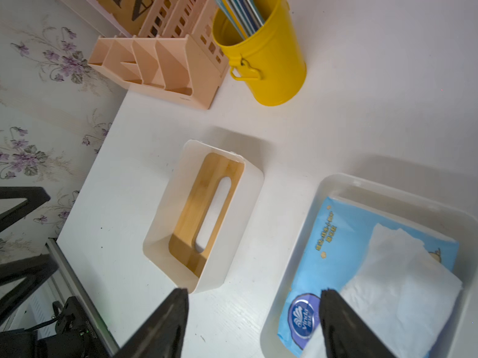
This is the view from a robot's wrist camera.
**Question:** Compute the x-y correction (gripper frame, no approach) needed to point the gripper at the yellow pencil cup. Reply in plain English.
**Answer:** Move 0.015 m right and 0.102 m up.

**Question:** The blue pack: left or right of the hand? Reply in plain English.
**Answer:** Right, that's it.

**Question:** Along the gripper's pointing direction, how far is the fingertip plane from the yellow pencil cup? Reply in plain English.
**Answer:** About 0.217 m along the axis.

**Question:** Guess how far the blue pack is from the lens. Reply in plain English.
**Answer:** The depth is 0.180 m.

